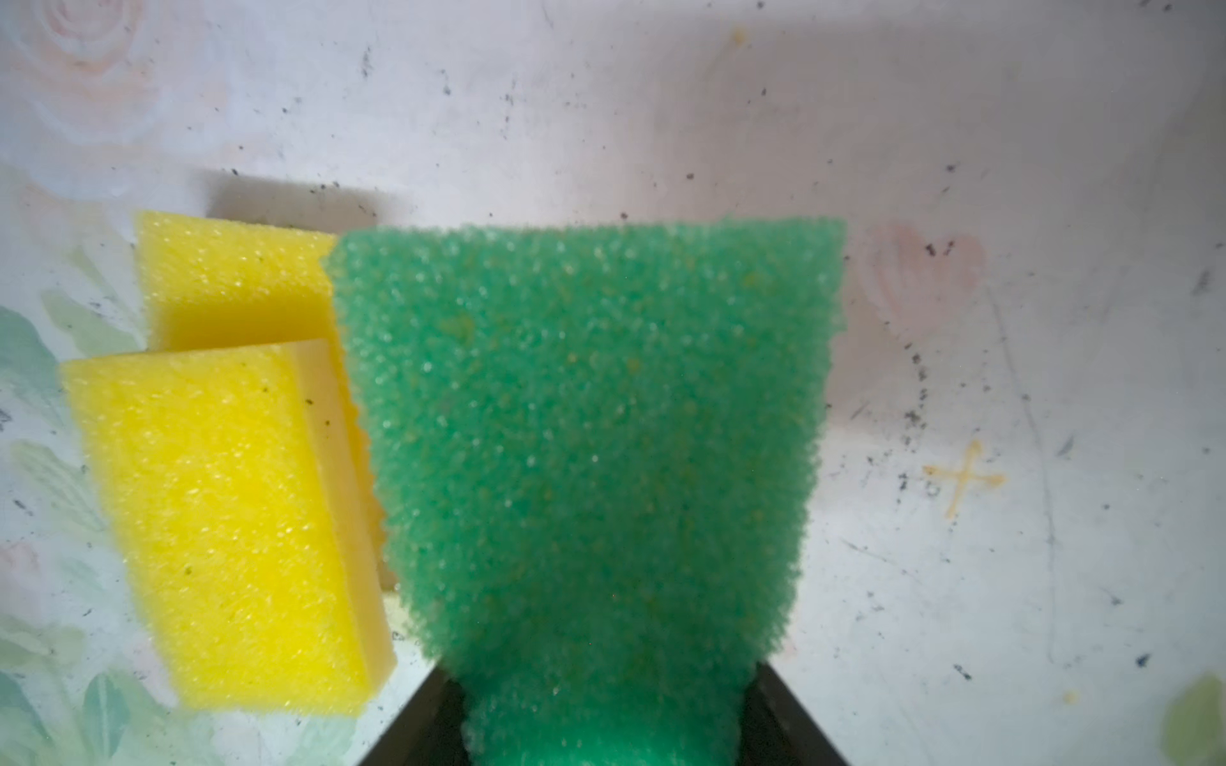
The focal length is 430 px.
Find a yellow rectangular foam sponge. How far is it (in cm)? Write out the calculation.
Pixel: (211, 432)
Endpoints: (194, 352), (267, 709)
Apparent span = sqrt((267 - 194)^2 + (709 - 352)^2) = 364 px
Real span: about 11.2 cm
Distance = focal length * real span / apparent span = 430 * 11.2 / 364 = 13.2 cm
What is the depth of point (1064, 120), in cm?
12.2
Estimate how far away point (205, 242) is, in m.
0.13
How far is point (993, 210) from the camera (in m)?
0.13
